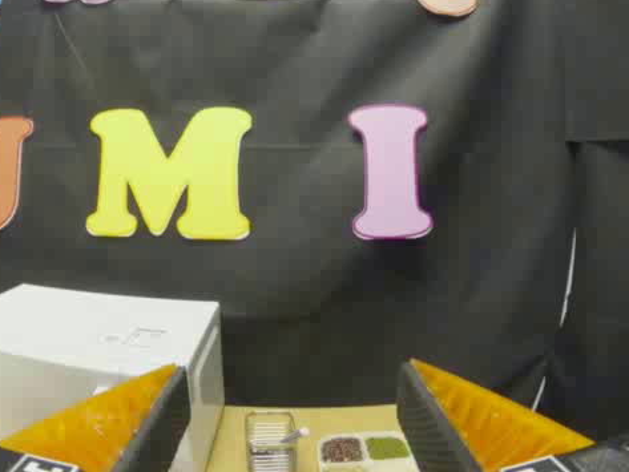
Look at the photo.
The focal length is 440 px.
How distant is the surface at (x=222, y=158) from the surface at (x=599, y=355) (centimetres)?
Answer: 97.8 centimetres
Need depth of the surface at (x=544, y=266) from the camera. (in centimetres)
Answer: 91.1 centimetres
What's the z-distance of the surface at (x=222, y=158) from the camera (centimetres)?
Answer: 85.5 centimetres
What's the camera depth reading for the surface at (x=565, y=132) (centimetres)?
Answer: 86.8 centimetres
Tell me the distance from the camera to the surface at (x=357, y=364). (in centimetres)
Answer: 92.7 centimetres
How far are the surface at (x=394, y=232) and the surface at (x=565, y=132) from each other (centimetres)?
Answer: 51.1 centimetres
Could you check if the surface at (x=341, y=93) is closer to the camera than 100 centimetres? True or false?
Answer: True
